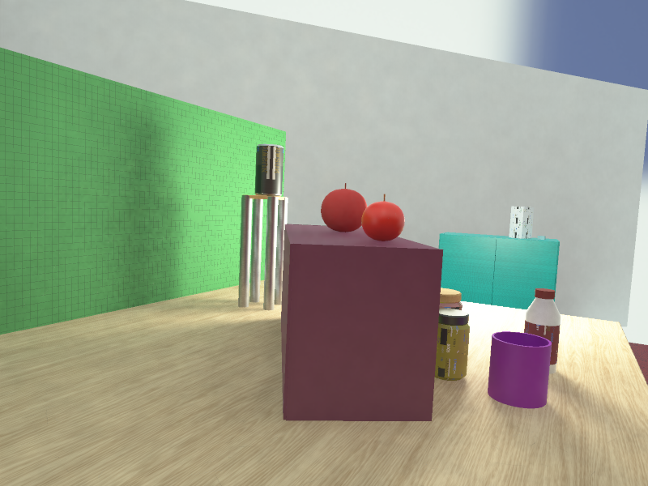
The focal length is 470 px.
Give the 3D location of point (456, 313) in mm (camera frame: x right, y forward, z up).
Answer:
(204, 729, -108)

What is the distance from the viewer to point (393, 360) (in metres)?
0.567

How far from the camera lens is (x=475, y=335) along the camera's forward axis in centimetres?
98.6

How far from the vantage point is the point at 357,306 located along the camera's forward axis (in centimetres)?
55.7

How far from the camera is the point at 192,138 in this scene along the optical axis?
4.010ft

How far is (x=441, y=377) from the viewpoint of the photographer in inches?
28.16

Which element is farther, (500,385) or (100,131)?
(100,131)

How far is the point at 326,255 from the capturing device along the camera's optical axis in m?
0.549

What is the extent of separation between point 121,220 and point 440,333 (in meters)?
0.733

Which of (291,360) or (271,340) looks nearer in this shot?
(291,360)

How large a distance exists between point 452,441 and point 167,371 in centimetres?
41.6

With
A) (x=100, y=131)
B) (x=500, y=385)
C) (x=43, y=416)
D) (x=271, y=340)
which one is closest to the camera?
(x=43, y=416)

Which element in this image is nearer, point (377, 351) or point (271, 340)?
point (377, 351)

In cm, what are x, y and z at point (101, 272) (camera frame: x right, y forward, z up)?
(-47.7, 101.5, -6.3)

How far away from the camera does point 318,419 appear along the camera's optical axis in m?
0.565

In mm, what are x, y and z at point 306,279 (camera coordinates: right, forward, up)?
(-20, 549, -43)

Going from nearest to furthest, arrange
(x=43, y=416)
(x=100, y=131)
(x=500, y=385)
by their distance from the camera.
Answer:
(x=43, y=416), (x=500, y=385), (x=100, y=131)

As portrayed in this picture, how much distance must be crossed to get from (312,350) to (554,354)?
44.7cm

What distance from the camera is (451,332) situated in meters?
0.707

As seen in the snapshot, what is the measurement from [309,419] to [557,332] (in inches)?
17.81

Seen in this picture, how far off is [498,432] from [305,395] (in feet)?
0.756

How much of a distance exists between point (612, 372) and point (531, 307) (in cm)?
17.8

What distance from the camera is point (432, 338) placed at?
1.868ft
